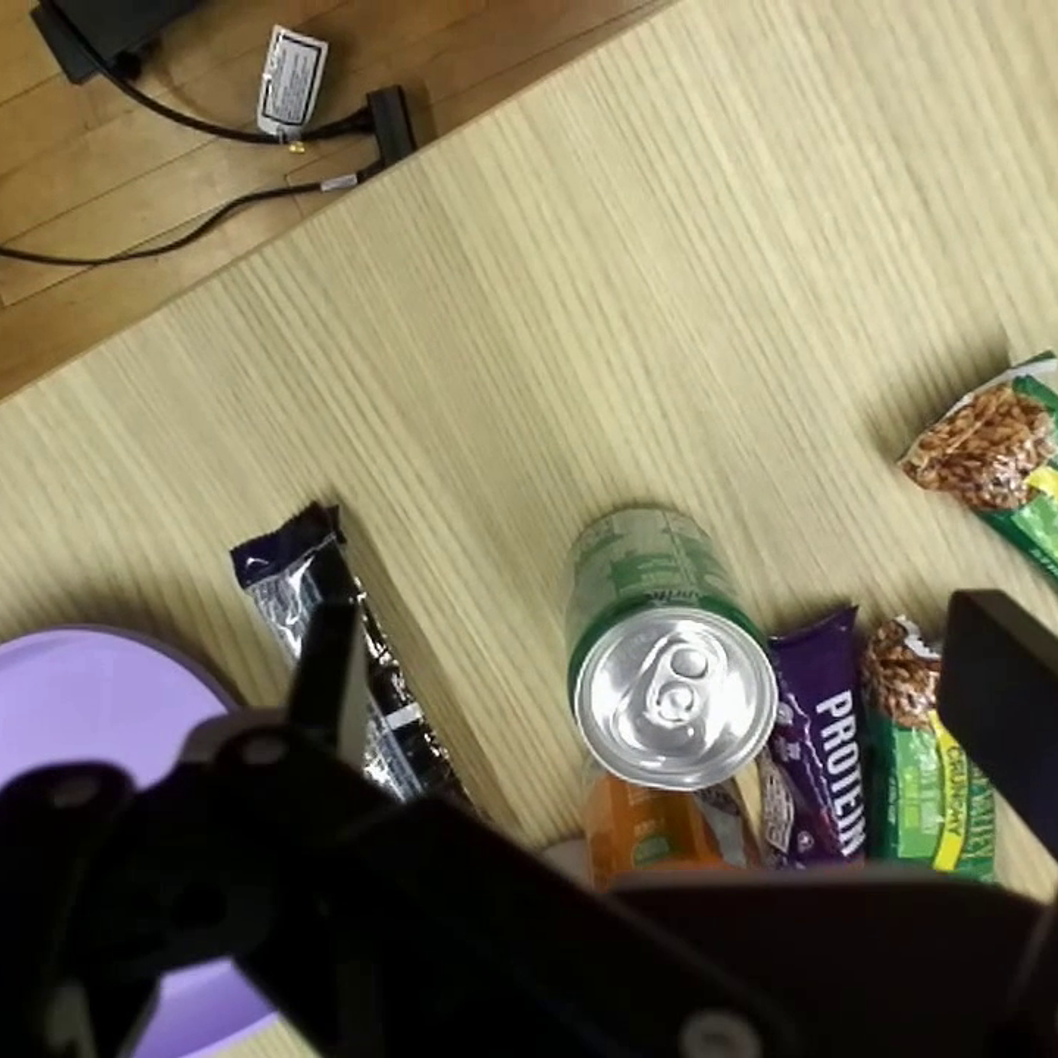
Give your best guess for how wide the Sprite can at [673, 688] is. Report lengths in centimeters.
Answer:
Around 5.1 cm, I'd say.
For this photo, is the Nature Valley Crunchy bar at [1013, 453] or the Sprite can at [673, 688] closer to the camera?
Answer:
Should be the Sprite can.
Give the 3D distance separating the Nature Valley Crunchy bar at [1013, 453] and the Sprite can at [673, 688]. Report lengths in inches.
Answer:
They're about 5.8 in apart.
